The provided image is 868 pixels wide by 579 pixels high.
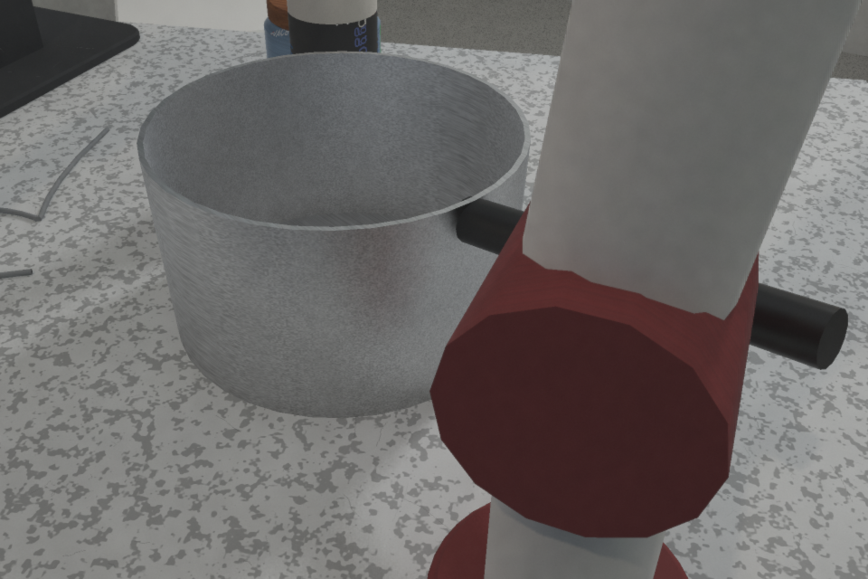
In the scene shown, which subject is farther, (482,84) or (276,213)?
(276,213)

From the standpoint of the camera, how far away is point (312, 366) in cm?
43.1

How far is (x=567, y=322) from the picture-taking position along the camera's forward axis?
0.685 feet

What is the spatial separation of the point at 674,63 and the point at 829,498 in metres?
0.310

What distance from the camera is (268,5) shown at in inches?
25.91

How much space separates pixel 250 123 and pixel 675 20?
40.4cm

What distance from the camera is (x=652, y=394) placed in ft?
0.694

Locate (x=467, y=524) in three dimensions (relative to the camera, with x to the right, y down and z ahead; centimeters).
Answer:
(1.4, 9.4, 35.8)

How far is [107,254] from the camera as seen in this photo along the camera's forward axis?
1.852 ft

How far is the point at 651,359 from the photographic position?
0.206 metres

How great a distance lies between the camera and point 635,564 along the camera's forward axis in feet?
0.929

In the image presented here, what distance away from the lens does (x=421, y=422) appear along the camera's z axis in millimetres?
452

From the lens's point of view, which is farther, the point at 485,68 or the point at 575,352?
the point at 485,68

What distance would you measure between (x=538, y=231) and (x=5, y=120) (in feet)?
2.032

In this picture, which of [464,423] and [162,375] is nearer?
[464,423]

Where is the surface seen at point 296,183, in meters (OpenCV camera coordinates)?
(-0.090, -0.069, 0.581)

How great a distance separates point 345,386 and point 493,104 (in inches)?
7.23

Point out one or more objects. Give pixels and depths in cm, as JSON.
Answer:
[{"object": "pot", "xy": [353, 283], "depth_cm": 40.1}]
